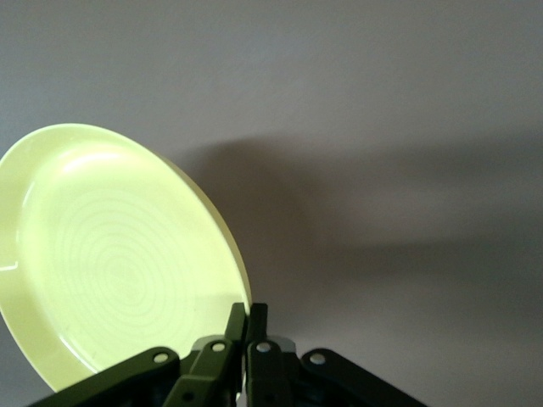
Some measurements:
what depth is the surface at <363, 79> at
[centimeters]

Around 24.1 cm.

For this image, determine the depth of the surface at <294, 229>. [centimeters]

Somewhere near 28.4 cm.

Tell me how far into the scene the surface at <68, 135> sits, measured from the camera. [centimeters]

Looks like 17.0 cm.

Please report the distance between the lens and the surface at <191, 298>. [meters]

Estimated at 0.188 m.

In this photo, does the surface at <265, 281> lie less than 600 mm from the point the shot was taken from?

yes

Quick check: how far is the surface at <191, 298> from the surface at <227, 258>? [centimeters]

Straight line: 3.8 cm.

